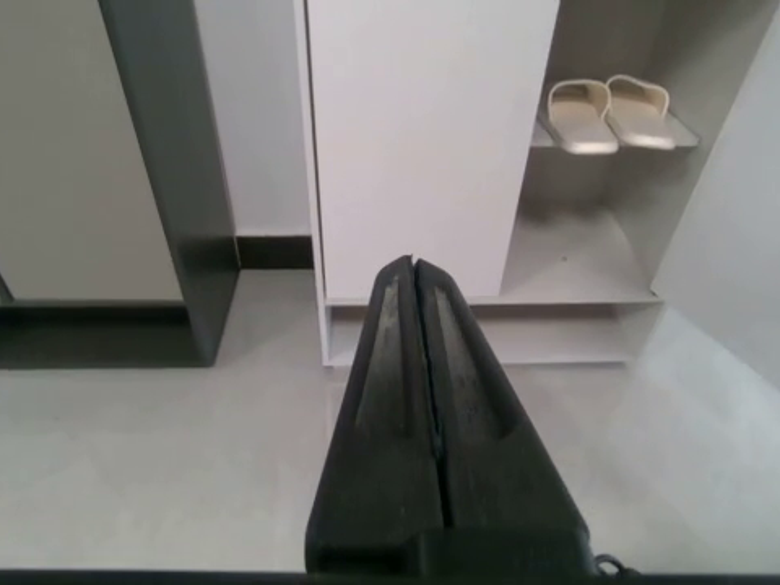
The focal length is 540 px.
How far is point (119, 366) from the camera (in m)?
0.83
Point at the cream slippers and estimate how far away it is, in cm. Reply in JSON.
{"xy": [616, 114], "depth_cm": 67.4}
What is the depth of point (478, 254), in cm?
70.5
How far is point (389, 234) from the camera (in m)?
0.69
